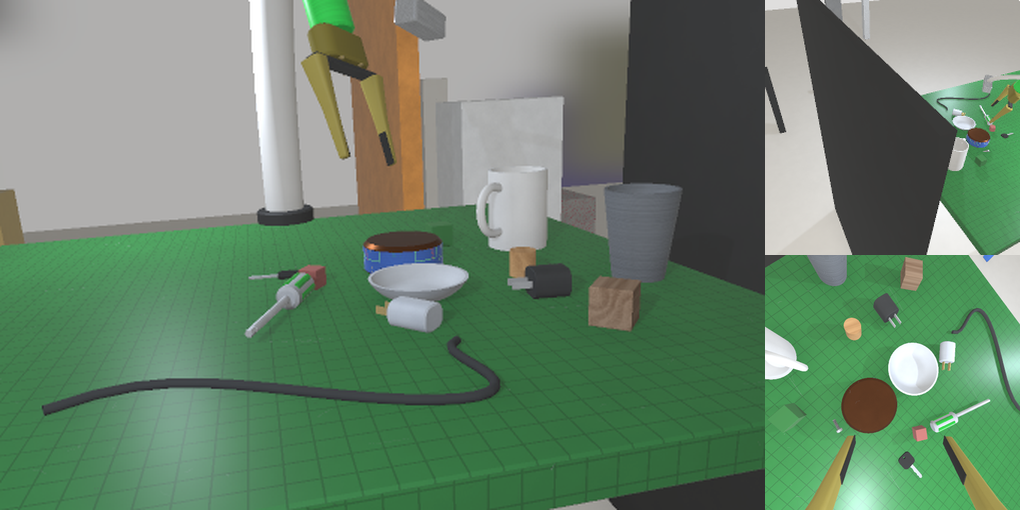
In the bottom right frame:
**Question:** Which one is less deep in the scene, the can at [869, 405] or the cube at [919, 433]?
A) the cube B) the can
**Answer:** B) the can

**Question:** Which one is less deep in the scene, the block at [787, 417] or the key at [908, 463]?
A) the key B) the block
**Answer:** B) the block

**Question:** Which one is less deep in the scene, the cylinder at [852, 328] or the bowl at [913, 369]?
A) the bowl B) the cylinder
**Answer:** B) the cylinder

